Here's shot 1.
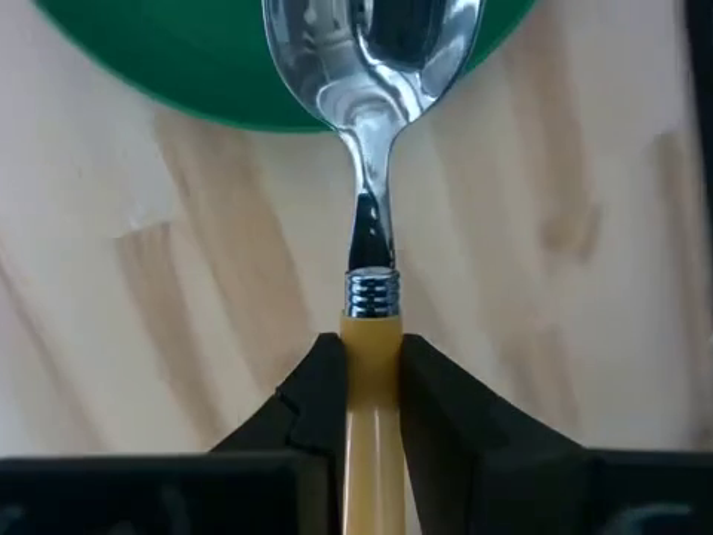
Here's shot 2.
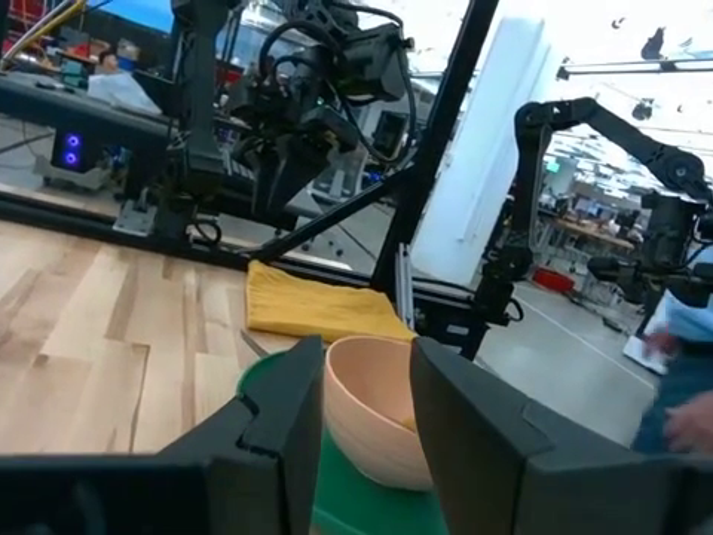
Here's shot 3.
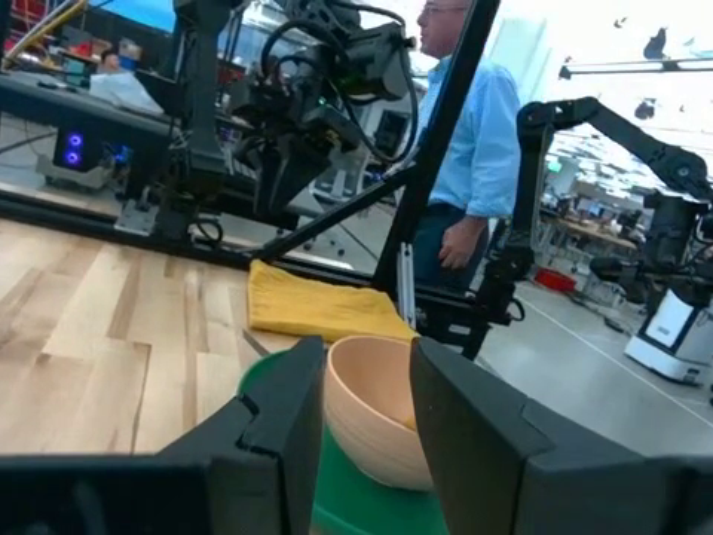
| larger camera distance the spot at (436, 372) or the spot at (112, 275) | the spot at (112, 275) |
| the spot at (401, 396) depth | 43 cm |
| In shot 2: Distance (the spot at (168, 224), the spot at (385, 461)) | 52 cm |
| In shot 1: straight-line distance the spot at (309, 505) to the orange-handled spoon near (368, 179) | 7 cm |
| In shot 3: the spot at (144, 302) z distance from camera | 49 cm |
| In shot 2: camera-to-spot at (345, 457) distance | 37 cm |
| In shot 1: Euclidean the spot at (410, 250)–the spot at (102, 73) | 20 cm |
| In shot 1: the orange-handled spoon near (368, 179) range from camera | 10 cm |
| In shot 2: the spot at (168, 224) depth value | 70 cm |
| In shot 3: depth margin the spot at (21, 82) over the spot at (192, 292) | 51 cm |
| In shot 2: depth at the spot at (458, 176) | 396 cm |
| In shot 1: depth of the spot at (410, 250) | 30 cm |
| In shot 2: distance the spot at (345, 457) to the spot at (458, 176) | 379 cm |
